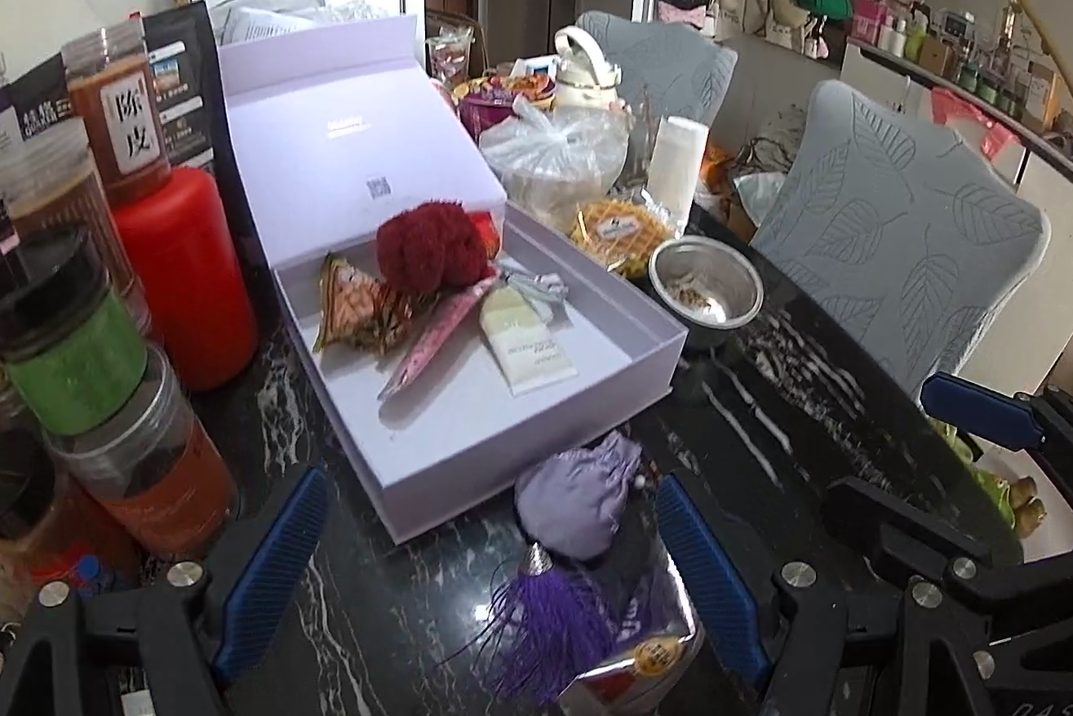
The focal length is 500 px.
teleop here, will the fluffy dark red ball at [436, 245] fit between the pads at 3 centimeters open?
no
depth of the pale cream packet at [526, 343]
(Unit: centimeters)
36.9 centimeters
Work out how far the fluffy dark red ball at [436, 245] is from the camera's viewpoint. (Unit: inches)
13.2 inches
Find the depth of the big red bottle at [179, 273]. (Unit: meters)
0.280 meters
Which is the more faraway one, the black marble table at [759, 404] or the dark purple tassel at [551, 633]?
the black marble table
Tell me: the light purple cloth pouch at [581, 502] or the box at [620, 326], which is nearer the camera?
the light purple cloth pouch
